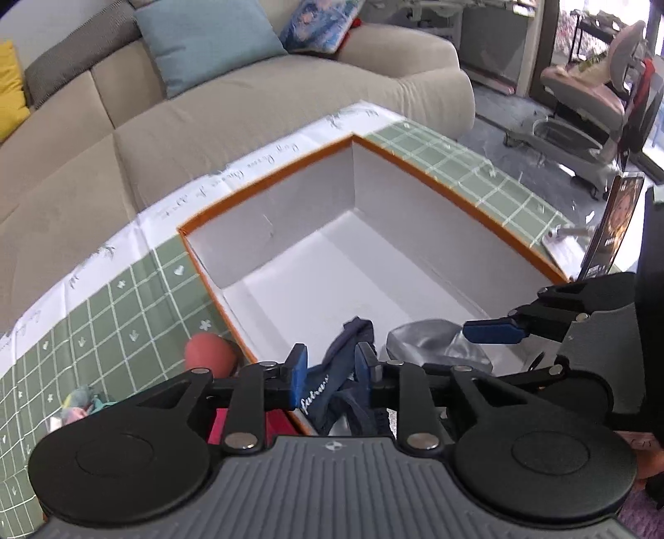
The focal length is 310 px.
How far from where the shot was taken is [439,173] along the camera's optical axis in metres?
0.43

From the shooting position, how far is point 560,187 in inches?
38.31

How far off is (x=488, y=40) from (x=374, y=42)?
130.8 centimetres

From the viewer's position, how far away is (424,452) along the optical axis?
5.4 cm

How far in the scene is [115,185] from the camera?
53.5 centimetres

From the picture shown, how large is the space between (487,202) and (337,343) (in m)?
0.30

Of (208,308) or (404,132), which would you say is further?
(404,132)

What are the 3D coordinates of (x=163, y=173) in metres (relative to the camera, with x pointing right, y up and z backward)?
(-0.332, 0.201, -0.516)

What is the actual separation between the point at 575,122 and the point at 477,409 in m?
1.89

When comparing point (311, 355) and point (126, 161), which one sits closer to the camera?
point (311, 355)

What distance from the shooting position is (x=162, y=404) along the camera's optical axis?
0.07 m

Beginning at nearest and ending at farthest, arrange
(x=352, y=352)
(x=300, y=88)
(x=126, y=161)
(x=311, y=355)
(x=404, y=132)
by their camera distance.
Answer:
(x=352, y=352)
(x=311, y=355)
(x=404, y=132)
(x=126, y=161)
(x=300, y=88)

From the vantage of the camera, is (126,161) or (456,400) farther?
(126,161)

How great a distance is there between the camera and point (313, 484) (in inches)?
1.82

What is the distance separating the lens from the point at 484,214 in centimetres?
23.0

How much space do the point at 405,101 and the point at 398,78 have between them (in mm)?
104

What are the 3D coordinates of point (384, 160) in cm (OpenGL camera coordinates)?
(5.1, 11.8, -29.6)

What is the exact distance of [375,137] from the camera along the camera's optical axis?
0.50m

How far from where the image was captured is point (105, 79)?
0.67 metres

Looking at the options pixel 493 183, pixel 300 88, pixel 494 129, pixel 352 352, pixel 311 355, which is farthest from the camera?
pixel 494 129

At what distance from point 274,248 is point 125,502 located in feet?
1.06

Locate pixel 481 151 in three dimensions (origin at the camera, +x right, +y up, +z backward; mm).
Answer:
(612, 518, -1105)

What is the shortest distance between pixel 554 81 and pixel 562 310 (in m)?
1.22
